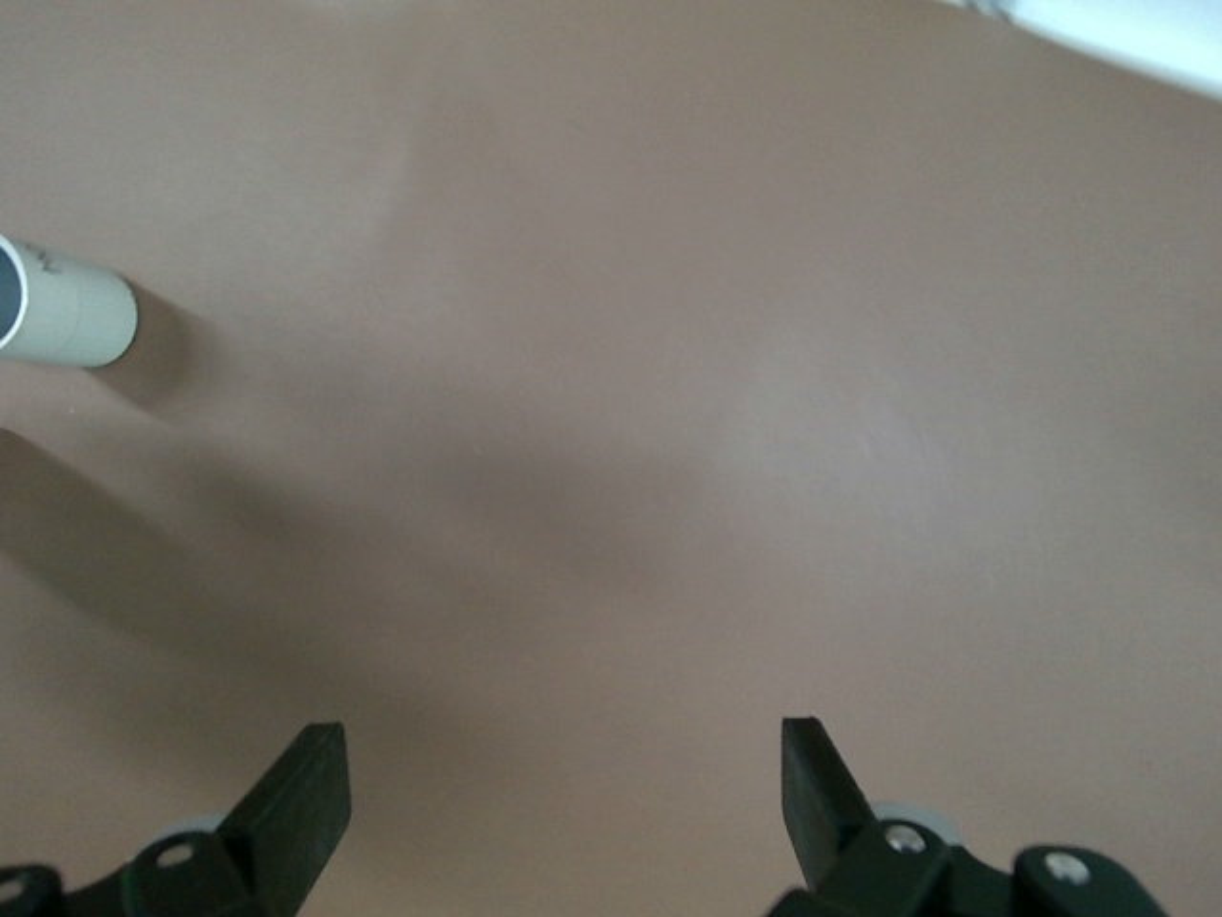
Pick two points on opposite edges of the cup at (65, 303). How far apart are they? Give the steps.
Physical span ≈ 7.2 cm
Edges: (59, 364), (71, 258)
Apparent span = √((71 − 59)² + (364 − 258)²) = 107 px
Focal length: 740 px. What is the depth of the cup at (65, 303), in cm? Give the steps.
Depth = focal length × physical span ÷ apparent span = 740 × 7.2 ÷ 107 = 49.8 cm
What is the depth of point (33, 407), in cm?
56.1
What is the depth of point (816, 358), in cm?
49.0
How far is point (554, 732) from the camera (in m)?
0.52
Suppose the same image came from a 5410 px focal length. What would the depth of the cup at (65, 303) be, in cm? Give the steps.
Depth = focal length × physical span ÷ apparent span = 5410 × 7.2 ÷ 107 = 364.0 cm
